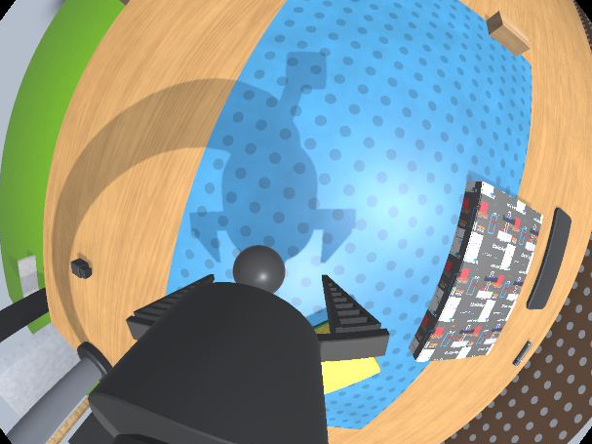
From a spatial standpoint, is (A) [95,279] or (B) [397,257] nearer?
(B) [397,257]

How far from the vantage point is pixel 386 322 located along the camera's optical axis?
0.190 meters

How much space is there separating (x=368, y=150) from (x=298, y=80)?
8.1cm

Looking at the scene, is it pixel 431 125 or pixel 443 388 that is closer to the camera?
pixel 431 125

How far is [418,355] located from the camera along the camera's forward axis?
6.78 inches

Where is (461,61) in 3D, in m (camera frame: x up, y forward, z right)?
(0.166, 0.143, 0.172)

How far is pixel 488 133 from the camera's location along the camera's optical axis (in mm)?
155

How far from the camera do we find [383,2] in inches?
5.35

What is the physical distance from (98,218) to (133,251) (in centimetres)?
6.5

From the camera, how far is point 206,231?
0.181 metres

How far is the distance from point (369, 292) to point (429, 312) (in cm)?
7.3

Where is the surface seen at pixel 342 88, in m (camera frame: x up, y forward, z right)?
(0.109, 0.157, 0.038)

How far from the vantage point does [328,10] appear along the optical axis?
0.142 m

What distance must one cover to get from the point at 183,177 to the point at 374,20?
23.3 centimetres

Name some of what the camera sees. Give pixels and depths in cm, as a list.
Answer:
- plug (81, 268): 18.0 cm
- ball (259, 268): 14.5 cm
- book (479, 276): 15.5 cm
- phone (539, 276): 17.1 cm

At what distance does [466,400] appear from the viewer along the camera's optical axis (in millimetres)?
220

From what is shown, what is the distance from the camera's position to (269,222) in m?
0.178

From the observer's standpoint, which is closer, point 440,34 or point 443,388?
point 440,34
